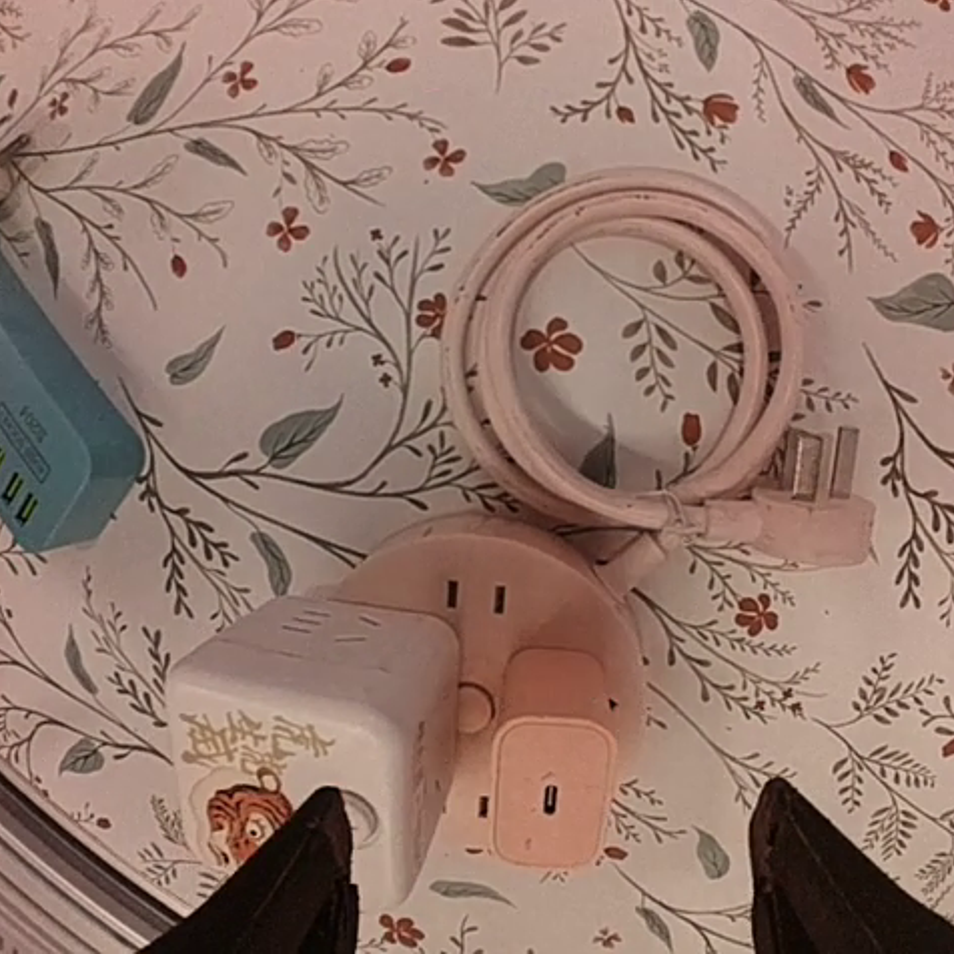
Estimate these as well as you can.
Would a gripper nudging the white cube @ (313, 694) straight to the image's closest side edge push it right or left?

left

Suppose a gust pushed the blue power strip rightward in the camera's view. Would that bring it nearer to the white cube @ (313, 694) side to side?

yes

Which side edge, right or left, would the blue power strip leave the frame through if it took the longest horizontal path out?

right

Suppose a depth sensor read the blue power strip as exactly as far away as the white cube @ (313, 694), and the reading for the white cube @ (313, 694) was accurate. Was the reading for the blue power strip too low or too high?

too low

